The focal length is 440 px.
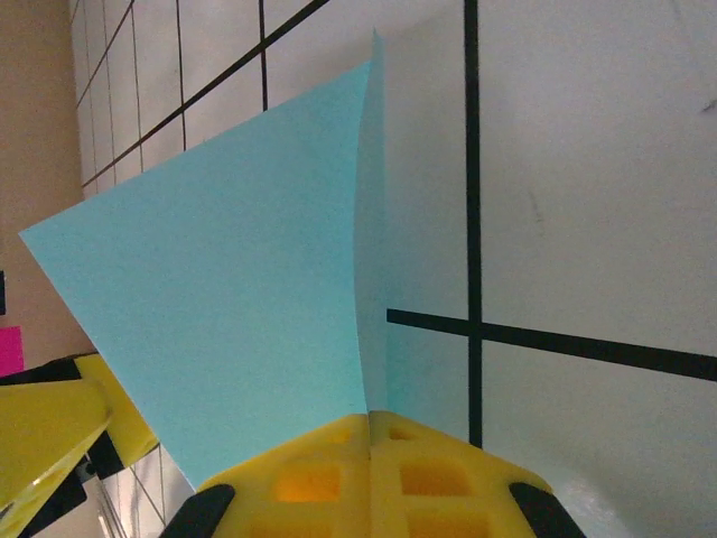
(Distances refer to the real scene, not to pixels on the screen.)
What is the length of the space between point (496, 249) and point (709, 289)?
0.039 m

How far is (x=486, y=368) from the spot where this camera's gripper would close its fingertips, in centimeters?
3.2

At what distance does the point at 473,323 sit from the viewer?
0.105 metres

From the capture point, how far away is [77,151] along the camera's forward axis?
1.993 feet

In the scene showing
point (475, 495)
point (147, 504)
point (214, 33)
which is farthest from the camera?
point (147, 504)

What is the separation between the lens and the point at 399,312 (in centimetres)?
12.5

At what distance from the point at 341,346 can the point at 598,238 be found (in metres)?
0.067

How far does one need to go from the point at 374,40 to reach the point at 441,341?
83 millimetres

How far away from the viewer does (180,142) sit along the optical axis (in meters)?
0.259

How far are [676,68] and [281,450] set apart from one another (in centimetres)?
9.0

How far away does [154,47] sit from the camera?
0.289 metres

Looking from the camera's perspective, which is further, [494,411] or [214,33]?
[214,33]

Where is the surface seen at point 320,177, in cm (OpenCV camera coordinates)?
(-1.0, -2.6, 12.0)

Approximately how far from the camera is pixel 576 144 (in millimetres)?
84

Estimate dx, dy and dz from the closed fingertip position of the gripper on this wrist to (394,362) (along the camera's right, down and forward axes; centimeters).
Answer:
(0.9, -0.9, 3.5)

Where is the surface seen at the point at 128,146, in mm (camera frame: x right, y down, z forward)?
(-190, -105, 362)

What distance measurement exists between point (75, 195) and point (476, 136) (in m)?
0.661

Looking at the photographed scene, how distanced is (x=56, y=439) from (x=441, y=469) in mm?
131

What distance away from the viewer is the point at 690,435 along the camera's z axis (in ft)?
0.238

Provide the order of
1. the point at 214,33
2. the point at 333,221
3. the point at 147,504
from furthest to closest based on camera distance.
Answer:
the point at 147,504, the point at 214,33, the point at 333,221

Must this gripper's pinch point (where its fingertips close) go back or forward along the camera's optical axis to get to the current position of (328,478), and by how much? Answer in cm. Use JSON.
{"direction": "back", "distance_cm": 2.2}

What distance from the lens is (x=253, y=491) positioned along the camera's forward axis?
0.062 m

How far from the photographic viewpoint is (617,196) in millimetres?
79

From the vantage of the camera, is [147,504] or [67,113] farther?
[67,113]

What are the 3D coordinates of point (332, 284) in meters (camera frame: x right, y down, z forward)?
(-0.007, 0.003, 0.118)

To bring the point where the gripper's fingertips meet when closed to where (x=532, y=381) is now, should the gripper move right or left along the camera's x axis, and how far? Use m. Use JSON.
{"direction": "right", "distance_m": 0.035}

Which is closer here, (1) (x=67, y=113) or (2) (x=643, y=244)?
(2) (x=643, y=244)
